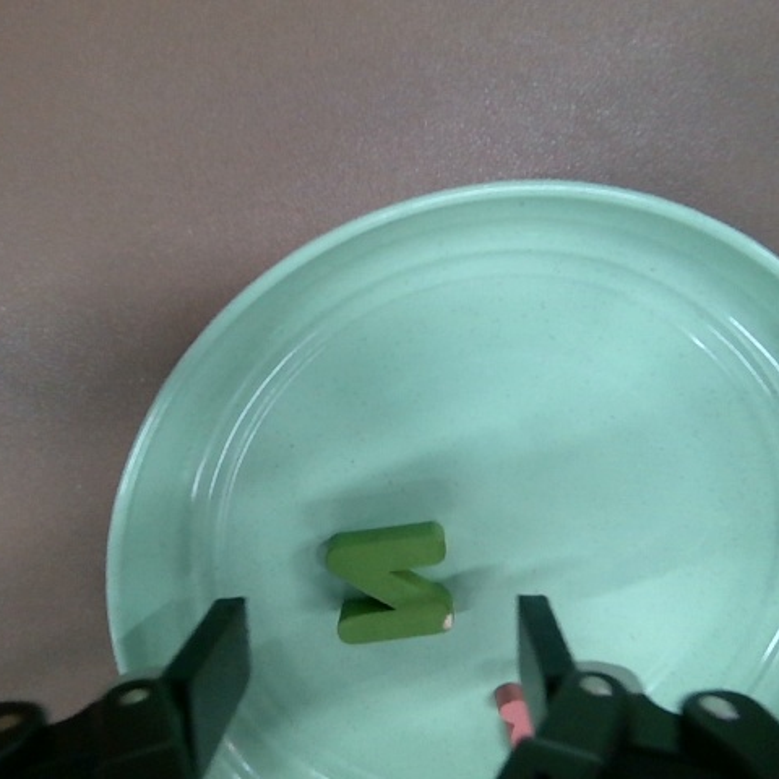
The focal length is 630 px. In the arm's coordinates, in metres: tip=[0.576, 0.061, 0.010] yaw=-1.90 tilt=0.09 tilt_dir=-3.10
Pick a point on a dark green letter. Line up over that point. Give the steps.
Dark green letter: pixel (391, 583)
Going straight down, the gripper lands at: (381, 611)
Error right in the image ≈ 0.002 m
Error up in the image ≈ 0.008 m
Image right, in the arm's axes = (cos(yaw), sin(yaw)) = (cos(-1.90), sin(-1.90)) = (-0.323, -0.946)
Image up, in the arm's axes = (-sin(yaw), cos(yaw)) = (0.946, -0.323)
Move = error right × image right + error up × image up = 0.002 × (-0.323, -0.946) + 0.008 × (0.946, -0.323) = (0.007, -0.004) m
New position = tip + move = (0.576, 0.061) + (0.007, -0.004) = (0.583, 0.057) m
Distance to move = √(0.007² + (-0.004)²) = 0.008 m
Lined up before moving (within 0.02 m)? 0.008 < 0.02, so yes
